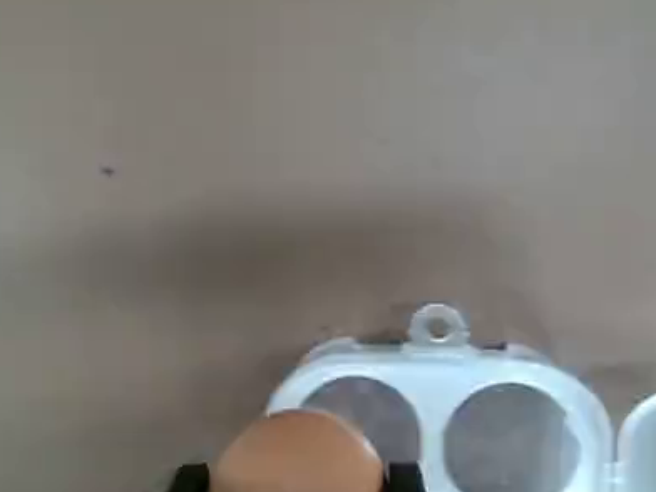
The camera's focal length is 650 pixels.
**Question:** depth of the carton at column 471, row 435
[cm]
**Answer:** The depth is 19.3 centimetres.

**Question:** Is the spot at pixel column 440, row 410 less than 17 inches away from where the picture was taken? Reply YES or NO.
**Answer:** YES

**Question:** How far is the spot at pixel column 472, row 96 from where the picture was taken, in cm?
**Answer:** That's 20.8 centimetres.

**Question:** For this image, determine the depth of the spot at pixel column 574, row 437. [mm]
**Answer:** Its depth is about 192 millimetres.

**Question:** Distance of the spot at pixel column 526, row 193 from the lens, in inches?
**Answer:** Somewhere near 8.2 inches.

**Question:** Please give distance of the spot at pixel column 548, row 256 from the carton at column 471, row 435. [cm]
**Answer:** Estimated: 6.3 centimetres.

